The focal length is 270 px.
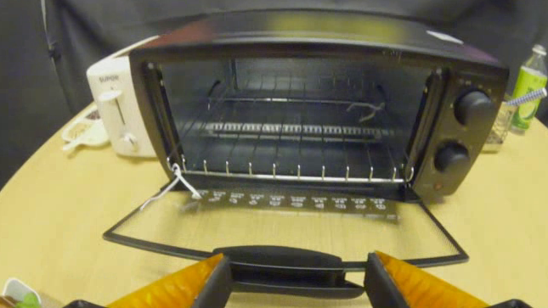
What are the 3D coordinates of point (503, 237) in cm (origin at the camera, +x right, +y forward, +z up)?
(25.9, 21.5, -11.1)

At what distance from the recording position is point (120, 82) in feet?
0.95

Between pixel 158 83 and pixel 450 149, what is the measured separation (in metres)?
0.28

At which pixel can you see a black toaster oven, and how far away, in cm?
(464,91), 18.6 cm

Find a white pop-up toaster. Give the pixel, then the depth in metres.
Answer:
[117,107], 0.312 metres

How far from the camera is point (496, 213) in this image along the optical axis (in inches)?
9.76

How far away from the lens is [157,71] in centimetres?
22.5

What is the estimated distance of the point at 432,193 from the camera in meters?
0.26

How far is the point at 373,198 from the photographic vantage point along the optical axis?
0.898ft

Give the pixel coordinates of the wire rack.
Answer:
[286,133]

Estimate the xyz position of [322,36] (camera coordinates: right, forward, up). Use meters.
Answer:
(0.036, 0.196, 0.108)

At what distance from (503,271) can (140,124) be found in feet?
1.54

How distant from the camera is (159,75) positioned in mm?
230

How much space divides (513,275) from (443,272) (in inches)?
3.54

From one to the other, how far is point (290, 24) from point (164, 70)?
0.446 feet

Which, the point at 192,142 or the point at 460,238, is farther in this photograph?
the point at 192,142

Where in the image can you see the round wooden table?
[540,226]

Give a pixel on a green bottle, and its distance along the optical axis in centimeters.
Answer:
(528, 86), 31.9 centimeters

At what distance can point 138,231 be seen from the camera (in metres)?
0.25

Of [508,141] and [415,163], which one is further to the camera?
[508,141]

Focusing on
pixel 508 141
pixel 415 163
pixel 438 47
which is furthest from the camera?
pixel 508 141

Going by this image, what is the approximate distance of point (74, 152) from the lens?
1.320 ft
